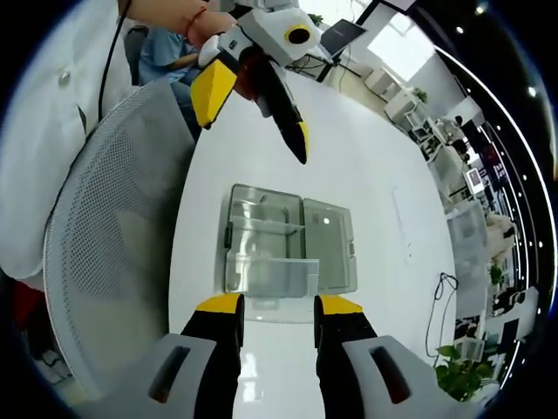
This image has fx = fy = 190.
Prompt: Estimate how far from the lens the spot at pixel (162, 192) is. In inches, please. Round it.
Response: Depth: 10 in.

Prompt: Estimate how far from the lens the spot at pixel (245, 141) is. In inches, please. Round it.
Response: Depth: 14 in.

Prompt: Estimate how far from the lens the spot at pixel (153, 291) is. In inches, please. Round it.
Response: Depth: 8 in.

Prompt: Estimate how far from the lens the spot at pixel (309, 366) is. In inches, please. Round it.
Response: Depth: 9 in.

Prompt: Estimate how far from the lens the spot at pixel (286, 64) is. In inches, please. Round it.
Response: Depth: 6 in.

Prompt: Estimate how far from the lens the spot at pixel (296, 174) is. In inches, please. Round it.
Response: Depth: 15 in.

